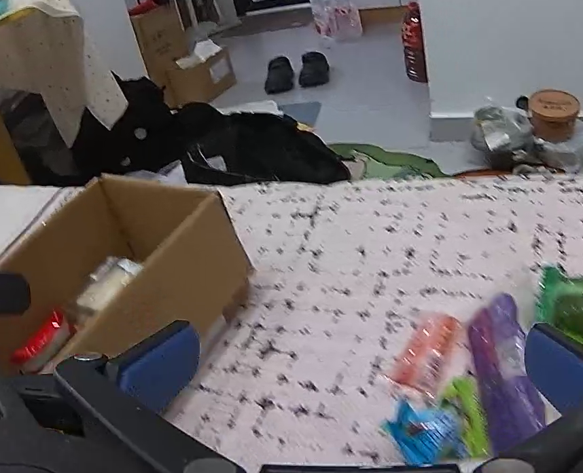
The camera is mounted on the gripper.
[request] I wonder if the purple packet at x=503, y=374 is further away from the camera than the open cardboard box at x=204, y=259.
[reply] no
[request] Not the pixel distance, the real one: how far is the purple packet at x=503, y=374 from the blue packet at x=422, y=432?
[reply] 5.4cm
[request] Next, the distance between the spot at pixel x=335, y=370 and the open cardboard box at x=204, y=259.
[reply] 11.7cm
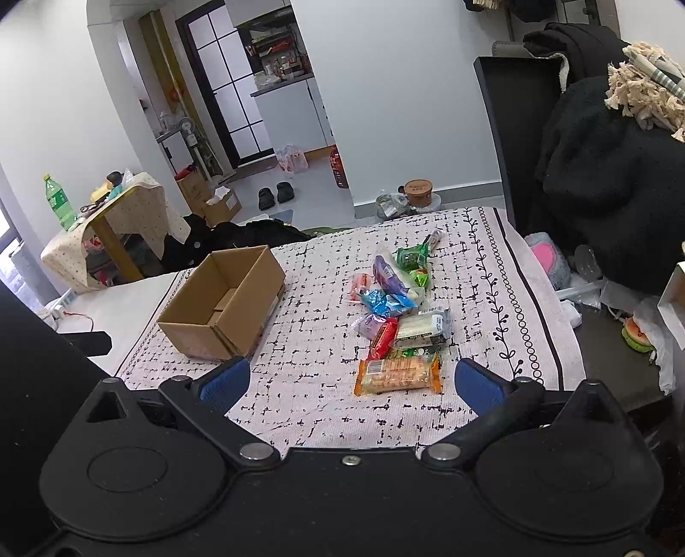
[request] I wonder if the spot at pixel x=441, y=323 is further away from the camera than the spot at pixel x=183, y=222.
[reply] no
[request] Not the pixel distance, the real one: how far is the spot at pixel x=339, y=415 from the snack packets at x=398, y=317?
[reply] 16.1cm
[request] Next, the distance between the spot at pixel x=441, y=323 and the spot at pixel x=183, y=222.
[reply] 126.5cm
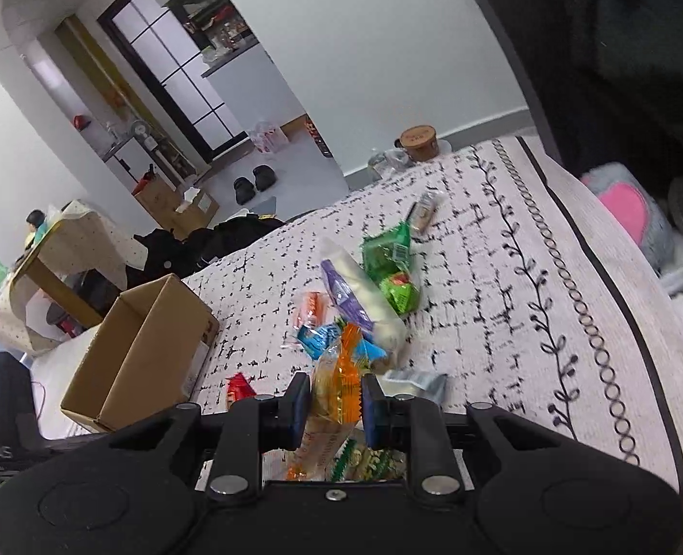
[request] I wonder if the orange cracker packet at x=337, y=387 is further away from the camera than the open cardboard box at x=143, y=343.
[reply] no
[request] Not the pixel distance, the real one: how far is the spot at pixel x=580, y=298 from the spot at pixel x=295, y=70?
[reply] 125.9cm
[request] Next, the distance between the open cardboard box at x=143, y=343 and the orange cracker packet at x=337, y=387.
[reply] 30.5cm
